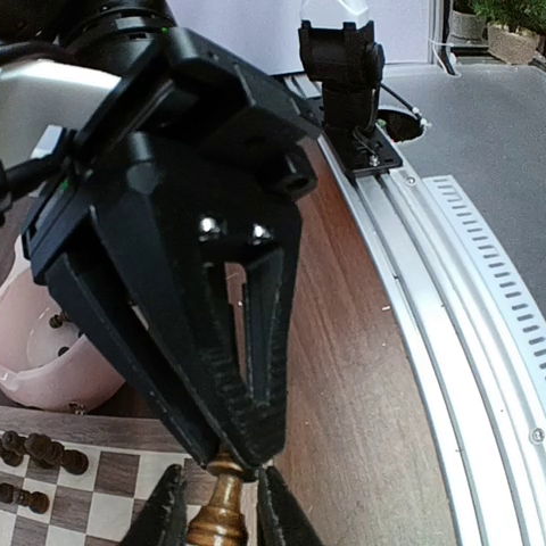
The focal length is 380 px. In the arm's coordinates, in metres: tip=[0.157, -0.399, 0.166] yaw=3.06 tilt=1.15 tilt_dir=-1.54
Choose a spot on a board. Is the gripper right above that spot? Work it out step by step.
Board: pixel (93, 509)
Going straight down, the gripper lands at: (224, 482)
Gap right in the picture ≈ -0.117 m
Gap up in the picture ≈ 0.004 m
Picture right, in the arm's axes = (cos(yaw), sin(yaw)) = (cos(3.06), sin(3.06)) = (-0.997, 0.082)
Picture up, in the arm's axes = (-sin(yaw), cos(yaw)) = (-0.082, -0.997)
Move = gap right · picture right + gap up · picture up = -0.117 · (-0.997, 0.082) + 0.004 · (-0.082, -0.997) = (0.116, -0.014) m
Goal = tip + move = (0.157, -0.399) + (0.116, -0.014) = (0.273, -0.413) m
Length of the move = √(0.116² + (-0.014)²) = 0.117 m
Lined up (within 0.02 m)? 0.117 ≥ 0.02, so no
